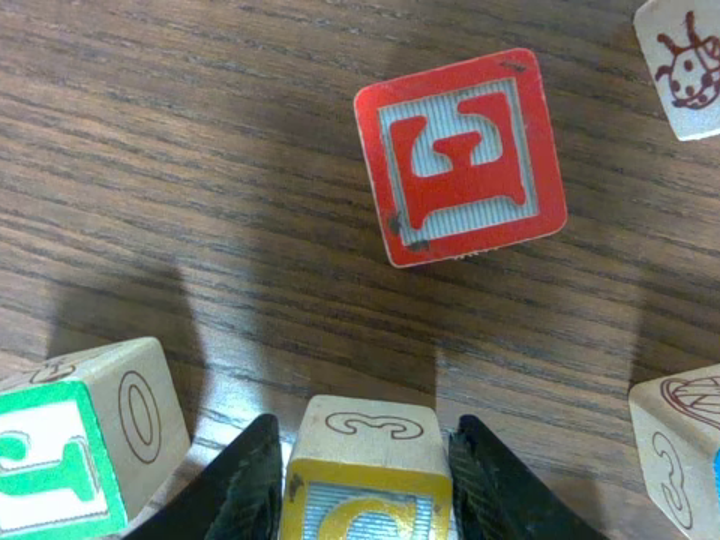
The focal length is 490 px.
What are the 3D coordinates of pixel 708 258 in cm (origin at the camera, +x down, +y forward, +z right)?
(-0.3, 10.8, 7.8)

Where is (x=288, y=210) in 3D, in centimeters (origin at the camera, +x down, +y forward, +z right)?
(-1.3, 11.1, -1.6)

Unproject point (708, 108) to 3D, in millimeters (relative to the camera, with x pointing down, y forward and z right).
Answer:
(-31, 92, 66)

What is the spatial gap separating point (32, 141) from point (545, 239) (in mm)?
119

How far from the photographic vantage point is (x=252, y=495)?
0.260 ft

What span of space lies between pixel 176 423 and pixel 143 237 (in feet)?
0.143

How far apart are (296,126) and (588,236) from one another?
0.070 meters

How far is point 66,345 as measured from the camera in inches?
4.57

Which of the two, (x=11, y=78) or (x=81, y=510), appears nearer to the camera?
(x=81, y=510)

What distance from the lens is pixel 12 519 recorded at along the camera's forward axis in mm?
88

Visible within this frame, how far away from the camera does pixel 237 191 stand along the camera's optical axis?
0.110 metres

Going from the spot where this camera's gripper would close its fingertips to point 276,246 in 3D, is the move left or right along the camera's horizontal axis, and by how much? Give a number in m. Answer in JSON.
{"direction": "left", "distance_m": 0.018}

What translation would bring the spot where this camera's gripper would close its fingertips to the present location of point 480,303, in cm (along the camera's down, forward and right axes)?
(-2.6, 1.6, 2.8)

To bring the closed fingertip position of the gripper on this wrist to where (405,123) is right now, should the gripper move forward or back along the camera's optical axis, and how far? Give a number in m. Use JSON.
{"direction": "back", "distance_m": 0.017}

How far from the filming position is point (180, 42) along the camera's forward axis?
0.107m

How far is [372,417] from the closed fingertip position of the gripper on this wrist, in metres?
0.010

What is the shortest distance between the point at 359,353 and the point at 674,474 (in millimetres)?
70

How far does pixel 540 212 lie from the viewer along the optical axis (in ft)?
0.258

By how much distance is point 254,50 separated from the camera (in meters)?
0.107

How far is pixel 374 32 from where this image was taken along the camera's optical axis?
0.105 meters

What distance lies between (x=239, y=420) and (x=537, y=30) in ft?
0.365

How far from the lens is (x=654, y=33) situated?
97mm

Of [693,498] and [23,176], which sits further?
[23,176]

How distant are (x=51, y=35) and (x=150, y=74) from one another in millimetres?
24

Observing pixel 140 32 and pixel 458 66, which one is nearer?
pixel 458 66
